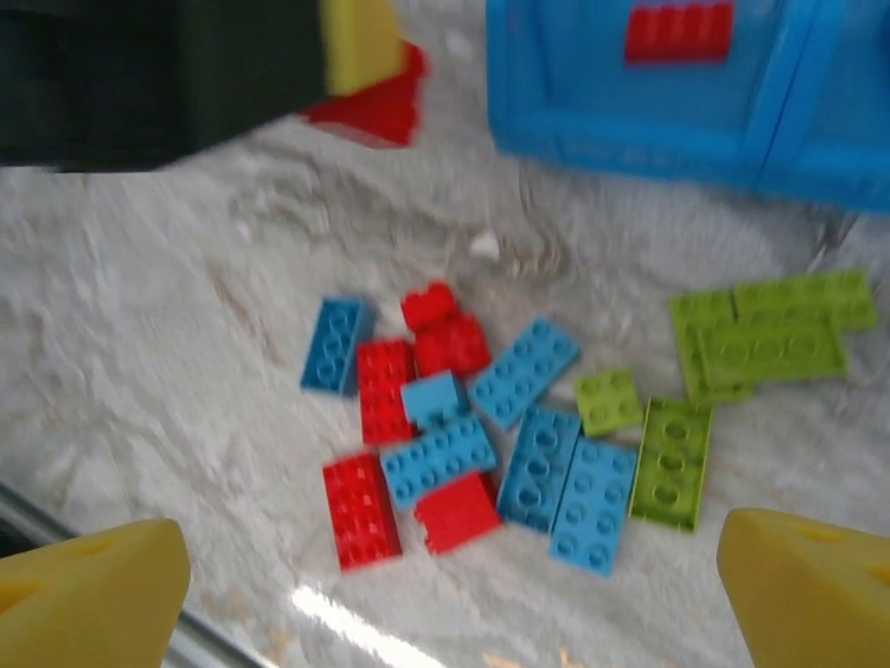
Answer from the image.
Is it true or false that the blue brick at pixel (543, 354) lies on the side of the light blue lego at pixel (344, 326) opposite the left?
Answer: True
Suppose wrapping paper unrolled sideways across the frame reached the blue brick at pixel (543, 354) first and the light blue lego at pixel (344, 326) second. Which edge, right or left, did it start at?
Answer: Right
